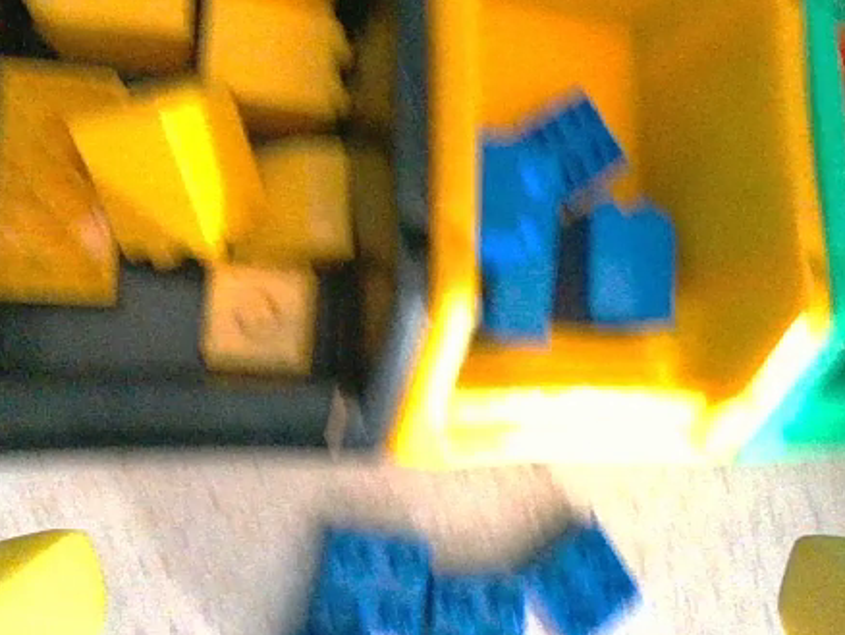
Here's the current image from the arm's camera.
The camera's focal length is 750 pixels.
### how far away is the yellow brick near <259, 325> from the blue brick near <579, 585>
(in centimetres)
13.5 cm

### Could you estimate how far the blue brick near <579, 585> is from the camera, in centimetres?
24.7 cm

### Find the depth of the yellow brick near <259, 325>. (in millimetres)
233 mm

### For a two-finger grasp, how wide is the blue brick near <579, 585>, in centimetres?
3.1 cm

